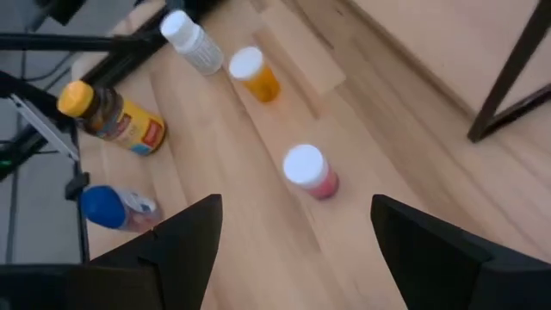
(1) Which of these two is farther away from the gripper's fingertips: the small orange bottle at x=250, y=69 or the amber yellow-lidded bottle at x=108, y=115?
Solution: The amber yellow-lidded bottle
(2) Determine which of the white-capped bottle at x=184, y=34 and the blue bottle at x=117, y=209 is farther from the gripper's fingertips and name it.
Solution: The white-capped bottle
